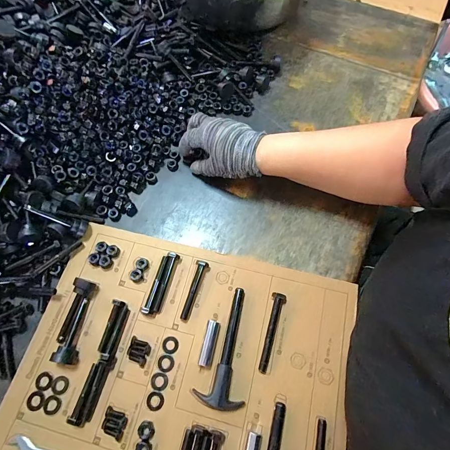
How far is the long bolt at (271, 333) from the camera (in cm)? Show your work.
Edge pixels: (280, 293), (264, 374)
Physical size ≈ 9.8 cm
Size in the image = √((280 - 264)² + (374 - 293)²) = 83 px
Focal length ≈ 300 px
Depth = focal length · physical size / size in the image = 300 · 9.8 / 83 = 35.4 cm
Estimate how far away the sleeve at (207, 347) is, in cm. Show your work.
Edge pixels: (215, 320), (203, 368)
Physical size ≈ 5.8 cm
Size in the image = √((215 - 203)² + (368 - 320)²) = 49 px
Depth = focal length · physical size / size in the image = 300 · 5.8 / 49 = 35.5 cm
